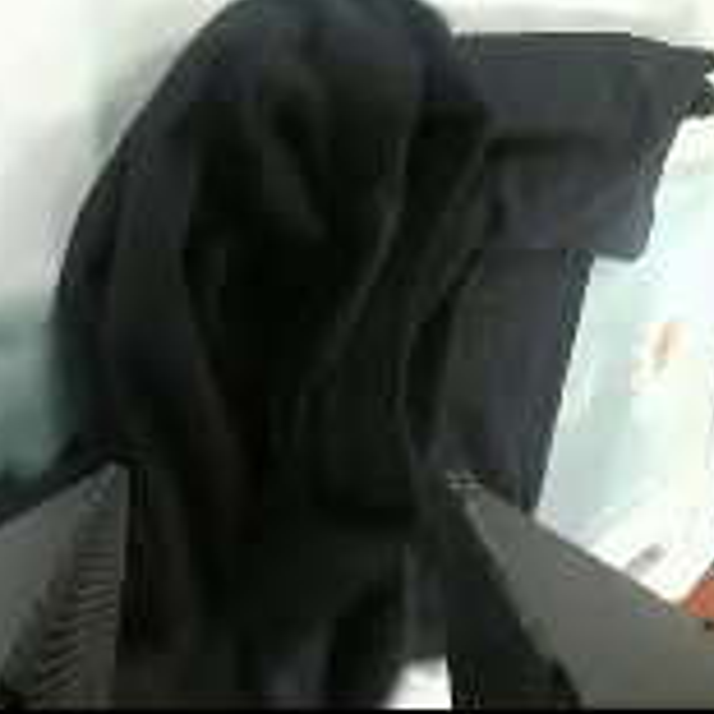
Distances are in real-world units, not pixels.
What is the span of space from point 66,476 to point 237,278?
82 mm

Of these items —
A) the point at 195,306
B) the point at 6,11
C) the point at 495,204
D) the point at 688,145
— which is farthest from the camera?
the point at 688,145

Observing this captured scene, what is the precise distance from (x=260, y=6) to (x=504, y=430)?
0.292 m

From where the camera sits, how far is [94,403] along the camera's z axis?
32.1 cm

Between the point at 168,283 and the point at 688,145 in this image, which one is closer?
the point at 168,283

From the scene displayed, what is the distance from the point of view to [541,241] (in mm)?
535

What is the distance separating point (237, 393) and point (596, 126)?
263mm

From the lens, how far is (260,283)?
35.8cm

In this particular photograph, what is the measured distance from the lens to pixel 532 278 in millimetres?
551

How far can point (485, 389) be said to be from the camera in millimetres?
543

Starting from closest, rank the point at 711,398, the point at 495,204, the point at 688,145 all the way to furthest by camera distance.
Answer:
the point at 495,204, the point at 688,145, the point at 711,398

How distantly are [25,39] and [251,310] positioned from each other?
0.118 meters

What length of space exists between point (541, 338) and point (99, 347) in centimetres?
31.2

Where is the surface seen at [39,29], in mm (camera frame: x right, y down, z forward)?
(-81, -84, 277)

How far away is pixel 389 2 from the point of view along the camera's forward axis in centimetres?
39.1

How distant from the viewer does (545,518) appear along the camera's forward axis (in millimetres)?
687

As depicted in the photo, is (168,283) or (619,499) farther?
(619,499)

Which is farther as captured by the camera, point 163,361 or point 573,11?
point 573,11

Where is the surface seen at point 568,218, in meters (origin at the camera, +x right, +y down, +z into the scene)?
(0.103, -0.068, 0.546)

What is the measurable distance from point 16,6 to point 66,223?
60 millimetres

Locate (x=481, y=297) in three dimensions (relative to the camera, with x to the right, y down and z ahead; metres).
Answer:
(0.057, -0.028, 0.516)

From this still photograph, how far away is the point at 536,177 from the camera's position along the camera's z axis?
0.507m

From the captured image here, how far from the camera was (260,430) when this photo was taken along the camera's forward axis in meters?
0.368
